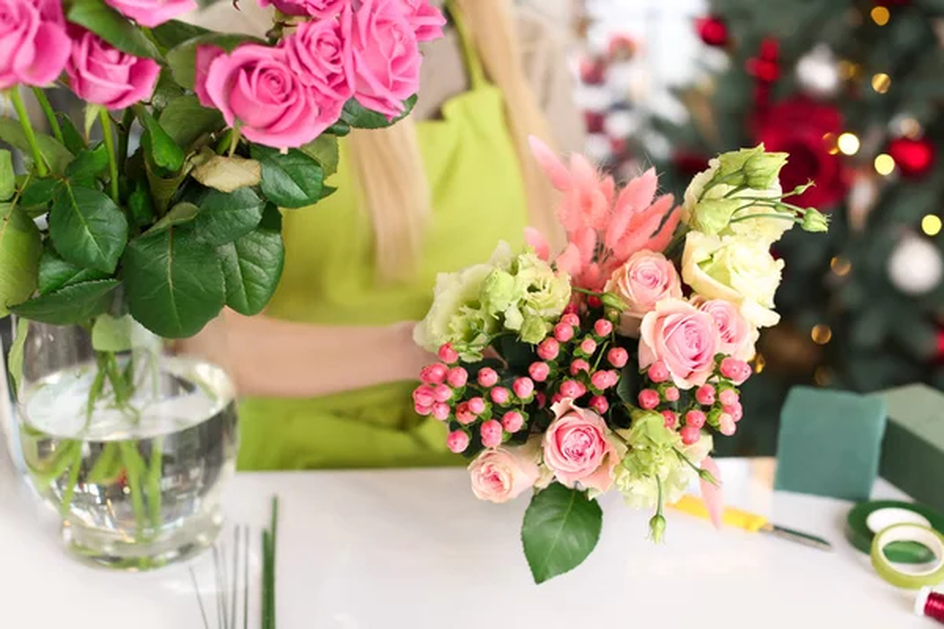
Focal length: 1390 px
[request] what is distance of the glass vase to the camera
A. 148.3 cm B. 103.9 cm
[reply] B
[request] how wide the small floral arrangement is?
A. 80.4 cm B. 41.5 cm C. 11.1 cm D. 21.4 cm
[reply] D
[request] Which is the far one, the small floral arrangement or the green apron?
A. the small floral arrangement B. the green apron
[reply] B
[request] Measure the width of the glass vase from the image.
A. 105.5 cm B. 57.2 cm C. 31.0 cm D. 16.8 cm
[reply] D
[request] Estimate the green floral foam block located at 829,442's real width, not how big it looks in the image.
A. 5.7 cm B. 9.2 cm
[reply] B
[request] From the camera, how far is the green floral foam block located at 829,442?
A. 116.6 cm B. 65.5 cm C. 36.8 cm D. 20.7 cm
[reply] A
